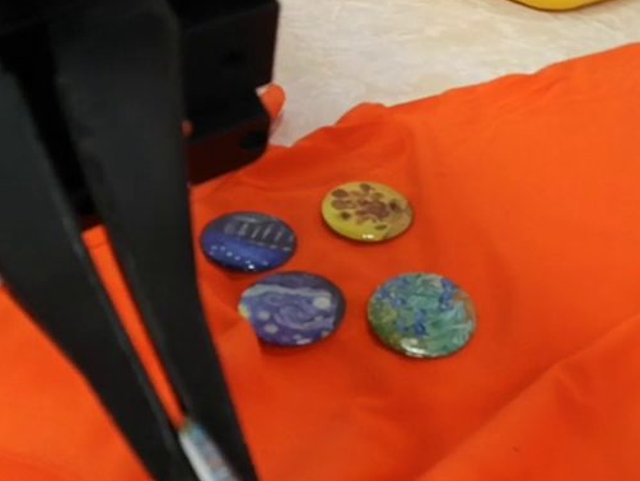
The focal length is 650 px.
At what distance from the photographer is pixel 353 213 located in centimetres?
30.6

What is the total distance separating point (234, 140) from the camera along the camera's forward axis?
149 mm

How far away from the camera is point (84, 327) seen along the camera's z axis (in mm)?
87

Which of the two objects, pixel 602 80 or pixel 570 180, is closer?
pixel 570 180

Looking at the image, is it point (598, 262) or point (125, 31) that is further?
point (598, 262)

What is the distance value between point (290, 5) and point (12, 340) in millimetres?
396

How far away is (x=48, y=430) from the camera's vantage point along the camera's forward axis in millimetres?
220

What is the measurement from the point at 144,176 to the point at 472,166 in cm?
27.0

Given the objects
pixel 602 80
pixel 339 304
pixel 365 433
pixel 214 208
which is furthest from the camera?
pixel 602 80

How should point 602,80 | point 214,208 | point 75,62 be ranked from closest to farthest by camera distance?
point 75,62, point 214,208, point 602,80

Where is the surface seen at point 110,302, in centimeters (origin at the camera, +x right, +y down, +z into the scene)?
(-3.0, 0.9, 8.9)

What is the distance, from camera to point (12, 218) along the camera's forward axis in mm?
85

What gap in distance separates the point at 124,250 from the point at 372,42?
0.418 metres

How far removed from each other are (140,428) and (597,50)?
46.2cm

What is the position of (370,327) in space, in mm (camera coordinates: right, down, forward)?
(20, 34, 256)

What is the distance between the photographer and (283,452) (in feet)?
0.696

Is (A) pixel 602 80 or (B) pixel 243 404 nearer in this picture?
(B) pixel 243 404

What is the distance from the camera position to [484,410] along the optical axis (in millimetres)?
222

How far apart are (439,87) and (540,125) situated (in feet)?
0.252

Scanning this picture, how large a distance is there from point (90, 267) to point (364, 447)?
0.484 feet

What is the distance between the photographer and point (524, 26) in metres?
0.487

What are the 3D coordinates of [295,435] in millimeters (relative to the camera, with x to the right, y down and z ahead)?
(-8, 67, 217)

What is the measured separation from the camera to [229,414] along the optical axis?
9.1 centimetres
